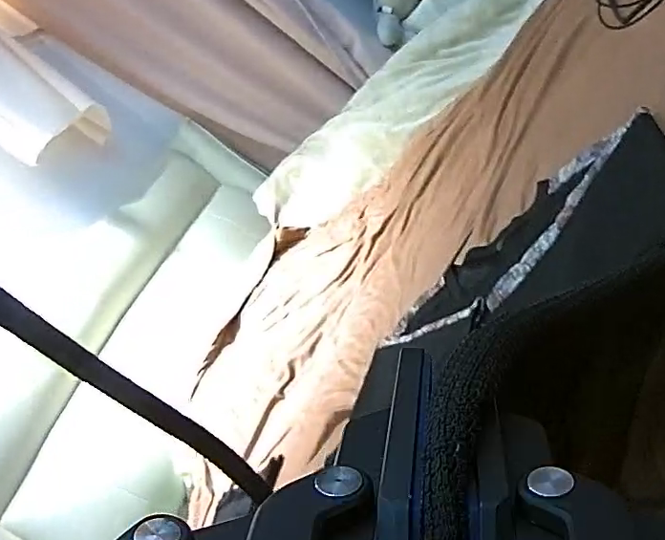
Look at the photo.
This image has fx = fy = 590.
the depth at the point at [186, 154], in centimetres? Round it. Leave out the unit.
227
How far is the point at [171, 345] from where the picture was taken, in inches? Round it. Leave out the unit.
67
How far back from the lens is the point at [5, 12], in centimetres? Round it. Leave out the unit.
213
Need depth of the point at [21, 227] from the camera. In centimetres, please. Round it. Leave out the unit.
176
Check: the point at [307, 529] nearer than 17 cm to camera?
Yes
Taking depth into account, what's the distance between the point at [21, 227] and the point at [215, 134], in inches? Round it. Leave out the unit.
33
